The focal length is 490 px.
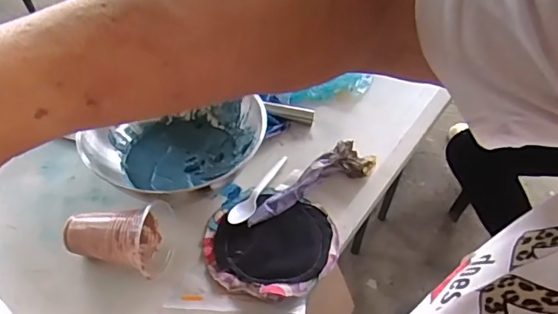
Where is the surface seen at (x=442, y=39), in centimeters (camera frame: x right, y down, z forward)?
(7.4, -5.3, 23.3)

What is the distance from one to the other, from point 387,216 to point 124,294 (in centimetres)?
116.8

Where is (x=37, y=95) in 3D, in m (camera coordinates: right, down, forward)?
(-0.084, -0.021, 0.170)

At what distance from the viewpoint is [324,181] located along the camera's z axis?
68.8 cm

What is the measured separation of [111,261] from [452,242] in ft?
3.96

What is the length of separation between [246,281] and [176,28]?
43.3cm

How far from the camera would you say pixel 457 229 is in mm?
1549

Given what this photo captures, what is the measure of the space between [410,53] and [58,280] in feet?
1.69

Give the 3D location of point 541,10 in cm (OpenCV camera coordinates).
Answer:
(10.4, -5.8, 20.5)

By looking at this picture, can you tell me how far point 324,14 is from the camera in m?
0.23

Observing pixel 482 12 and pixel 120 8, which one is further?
pixel 482 12

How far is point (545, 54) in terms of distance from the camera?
0.691ft

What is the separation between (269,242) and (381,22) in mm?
410

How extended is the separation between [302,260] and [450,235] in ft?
3.53

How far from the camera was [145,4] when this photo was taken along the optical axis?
19.3 centimetres

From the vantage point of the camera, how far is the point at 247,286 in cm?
57.4

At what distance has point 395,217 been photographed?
5.275ft

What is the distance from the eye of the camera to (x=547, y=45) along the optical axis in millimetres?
209

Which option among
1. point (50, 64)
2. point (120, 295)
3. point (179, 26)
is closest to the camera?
point (50, 64)

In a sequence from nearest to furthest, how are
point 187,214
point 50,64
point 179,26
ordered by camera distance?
point 50,64 → point 179,26 → point 187,214

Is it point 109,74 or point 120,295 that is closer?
point 109,74

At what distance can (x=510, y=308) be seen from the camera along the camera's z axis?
217mm
